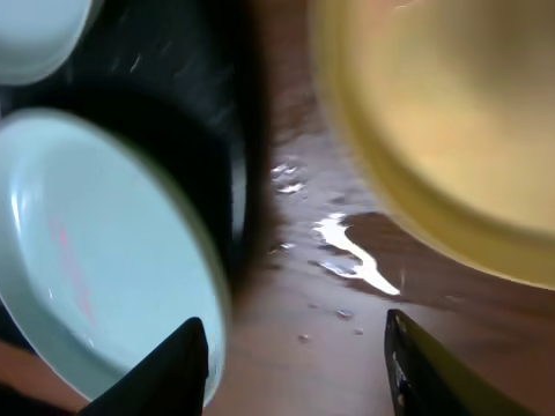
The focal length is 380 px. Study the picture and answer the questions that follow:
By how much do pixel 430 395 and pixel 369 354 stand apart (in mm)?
154

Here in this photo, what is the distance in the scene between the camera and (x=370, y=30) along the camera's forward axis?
0.14 m

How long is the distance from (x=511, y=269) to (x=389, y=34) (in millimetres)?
101

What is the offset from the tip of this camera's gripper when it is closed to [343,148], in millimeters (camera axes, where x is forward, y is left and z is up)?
(68, -27, 60)

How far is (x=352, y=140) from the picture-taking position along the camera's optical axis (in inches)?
6.17

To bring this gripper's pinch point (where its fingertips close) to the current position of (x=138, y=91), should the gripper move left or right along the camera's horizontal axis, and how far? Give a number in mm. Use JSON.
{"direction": "left", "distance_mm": 67}

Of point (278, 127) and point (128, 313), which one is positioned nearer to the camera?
point (278, 127)

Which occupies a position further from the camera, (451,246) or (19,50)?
(19,50)

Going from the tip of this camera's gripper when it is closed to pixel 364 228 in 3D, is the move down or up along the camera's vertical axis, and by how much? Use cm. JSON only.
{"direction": "up", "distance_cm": 2.5}

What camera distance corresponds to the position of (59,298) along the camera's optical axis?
0.26 meters

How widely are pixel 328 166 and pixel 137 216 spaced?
10.9cm

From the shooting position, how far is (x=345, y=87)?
0.493 ft

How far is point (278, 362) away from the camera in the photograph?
237 mm

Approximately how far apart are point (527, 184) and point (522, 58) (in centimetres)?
4.5

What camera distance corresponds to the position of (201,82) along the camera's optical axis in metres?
0.16

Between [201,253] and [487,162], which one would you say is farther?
[201,253]

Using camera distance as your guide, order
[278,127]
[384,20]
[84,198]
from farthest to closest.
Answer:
[84,198] > [278,127] > [384,20]

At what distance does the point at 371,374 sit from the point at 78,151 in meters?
0.21

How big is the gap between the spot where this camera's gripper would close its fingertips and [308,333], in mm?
130

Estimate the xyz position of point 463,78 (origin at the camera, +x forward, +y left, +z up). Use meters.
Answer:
(0.133, -0.067, 0.047)

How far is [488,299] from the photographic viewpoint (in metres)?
0.17

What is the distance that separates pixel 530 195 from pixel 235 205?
4.92 inches

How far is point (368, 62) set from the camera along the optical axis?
0.14m

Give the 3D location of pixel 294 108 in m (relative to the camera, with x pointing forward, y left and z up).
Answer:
(0.161, -0.007, 0.043)

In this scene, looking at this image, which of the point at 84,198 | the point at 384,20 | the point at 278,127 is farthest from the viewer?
the point at 84,198

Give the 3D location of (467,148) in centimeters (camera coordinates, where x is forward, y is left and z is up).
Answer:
(13.8, -7.1, 2.2)

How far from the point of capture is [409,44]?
5.25 inches
